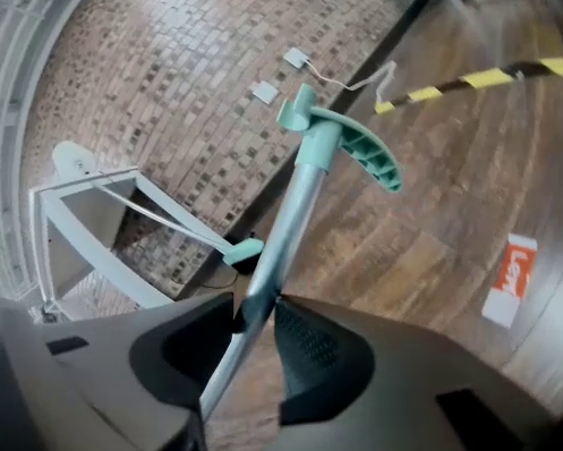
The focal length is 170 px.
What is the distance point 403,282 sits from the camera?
171 millimetres

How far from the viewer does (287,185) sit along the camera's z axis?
85.1cm

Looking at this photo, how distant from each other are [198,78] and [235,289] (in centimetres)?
97.6

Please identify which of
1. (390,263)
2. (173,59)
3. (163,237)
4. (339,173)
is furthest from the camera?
(163,237)

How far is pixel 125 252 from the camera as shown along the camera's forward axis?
897 mm

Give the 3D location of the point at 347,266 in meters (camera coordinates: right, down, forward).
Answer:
(0.101, 0.064, 0.258)

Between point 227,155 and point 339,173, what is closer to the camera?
point 339,173

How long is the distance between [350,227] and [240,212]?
26.93 inches

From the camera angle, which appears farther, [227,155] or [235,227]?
[235,227]

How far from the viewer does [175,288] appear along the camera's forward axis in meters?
1.048

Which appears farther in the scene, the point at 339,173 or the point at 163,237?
the point at 163,237

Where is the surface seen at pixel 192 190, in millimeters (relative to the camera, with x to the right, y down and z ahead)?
(-477, -180, 815)

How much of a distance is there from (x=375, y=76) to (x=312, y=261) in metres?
0.952

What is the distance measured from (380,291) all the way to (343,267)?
0.251ft

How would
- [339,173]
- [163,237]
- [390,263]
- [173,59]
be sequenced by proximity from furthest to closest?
[163,237] → [173,59] → [339,173] → [390,263]

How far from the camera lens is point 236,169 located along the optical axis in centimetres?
79.9

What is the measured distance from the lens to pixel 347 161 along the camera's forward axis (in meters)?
0.460

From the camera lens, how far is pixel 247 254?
44.7cm

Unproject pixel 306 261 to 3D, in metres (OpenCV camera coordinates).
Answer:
(0.052, 0.074, 0.356)

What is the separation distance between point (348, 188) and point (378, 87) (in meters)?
0.541

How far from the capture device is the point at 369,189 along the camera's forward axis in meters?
0.312

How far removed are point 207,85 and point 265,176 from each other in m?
0.550

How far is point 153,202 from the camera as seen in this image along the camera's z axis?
2.588 feet
